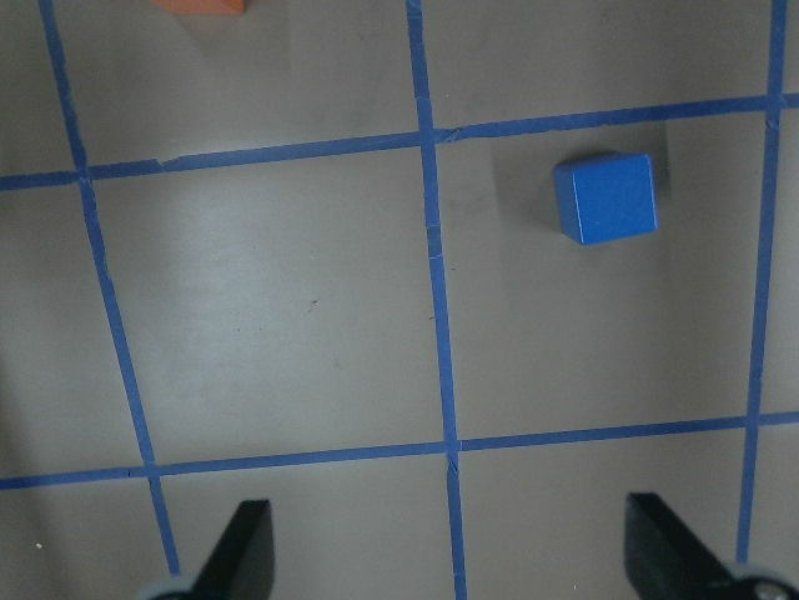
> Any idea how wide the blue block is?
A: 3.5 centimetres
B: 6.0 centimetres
B
